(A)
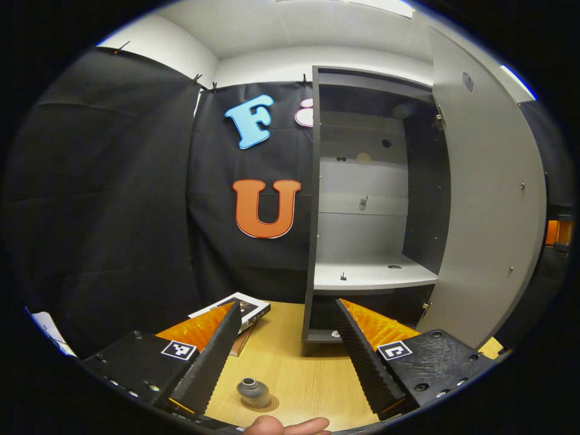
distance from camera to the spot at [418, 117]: 18.7 inches.
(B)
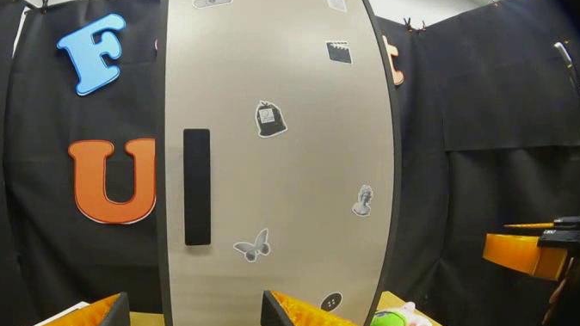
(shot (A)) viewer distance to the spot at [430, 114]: 15.3 inches.
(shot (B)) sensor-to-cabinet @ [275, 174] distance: 13.6 inches.
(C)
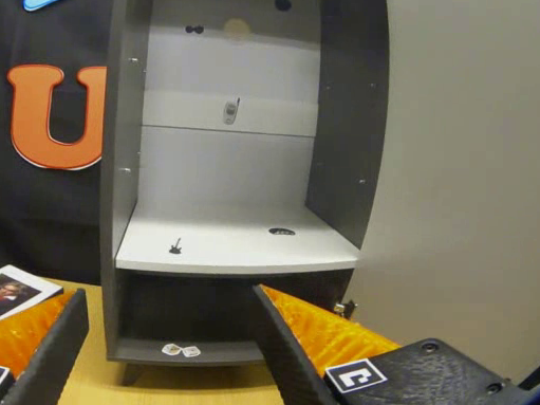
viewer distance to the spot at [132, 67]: 15.0 inches.
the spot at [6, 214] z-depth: 27.9 inches.
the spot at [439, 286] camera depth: 13.0 inches.
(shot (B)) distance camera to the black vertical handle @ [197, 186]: 12.1 inches.
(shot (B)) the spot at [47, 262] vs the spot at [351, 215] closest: The spot at [351, 215].
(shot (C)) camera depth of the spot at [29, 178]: 27.6 inches.
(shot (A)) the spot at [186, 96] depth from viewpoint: 28.7 inches.
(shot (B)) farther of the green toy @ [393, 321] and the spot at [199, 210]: The green toy @ [393, 321].
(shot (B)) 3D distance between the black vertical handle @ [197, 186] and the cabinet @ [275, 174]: 3.9 inches.
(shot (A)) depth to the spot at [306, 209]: 33.9 inches.
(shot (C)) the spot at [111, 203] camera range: 13.6 inches.
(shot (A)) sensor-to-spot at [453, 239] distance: 13.5 inches.
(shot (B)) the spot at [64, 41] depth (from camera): 25.9 inches.
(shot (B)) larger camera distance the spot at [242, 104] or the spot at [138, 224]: The spot at [138, 224].
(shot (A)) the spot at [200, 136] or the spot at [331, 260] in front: The spot at [331, 260].
